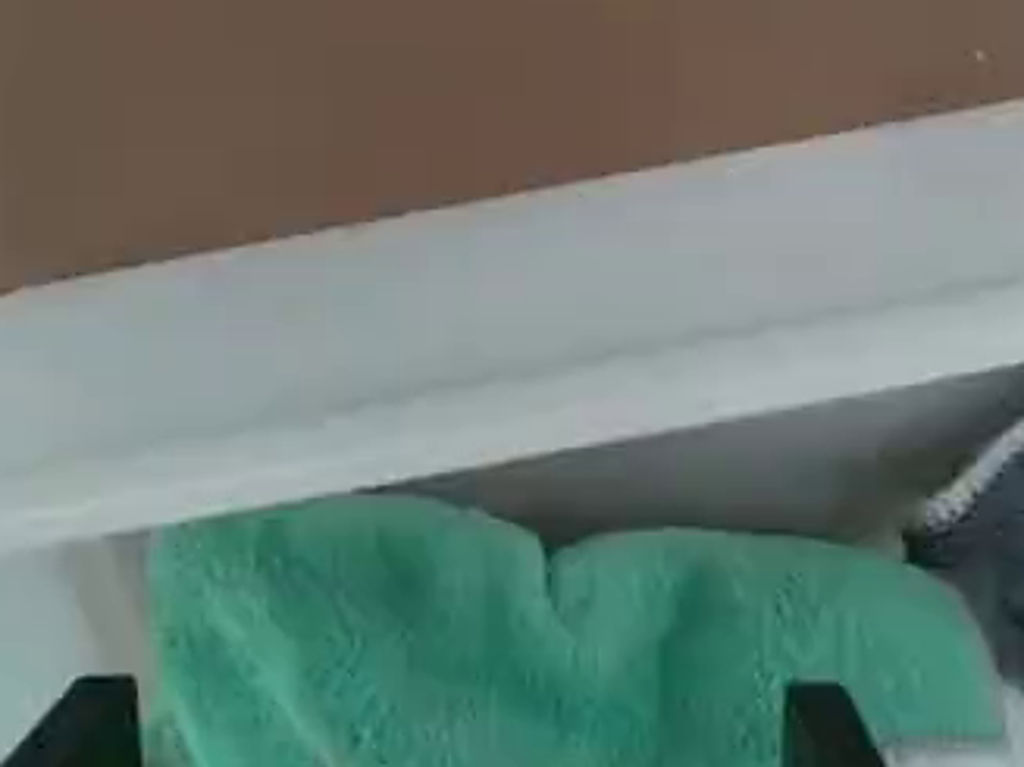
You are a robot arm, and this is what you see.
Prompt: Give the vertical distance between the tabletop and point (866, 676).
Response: Approximately 0.044 metres

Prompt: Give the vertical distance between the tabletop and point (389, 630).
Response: Approximately 0.043 metres

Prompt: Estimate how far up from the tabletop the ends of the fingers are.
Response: Approximately 0.078 metres

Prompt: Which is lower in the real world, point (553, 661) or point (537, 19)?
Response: Point (537, 19)

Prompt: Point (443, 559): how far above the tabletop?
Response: Approximately 0.035 metres

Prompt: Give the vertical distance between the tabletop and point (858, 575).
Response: Approximately 0.031 metres

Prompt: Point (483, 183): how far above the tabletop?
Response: Approximately 0.000 metres

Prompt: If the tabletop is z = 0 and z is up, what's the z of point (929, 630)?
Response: Approximately 0.035 metres

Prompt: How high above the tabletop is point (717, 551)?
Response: Approximately 0.026 metres

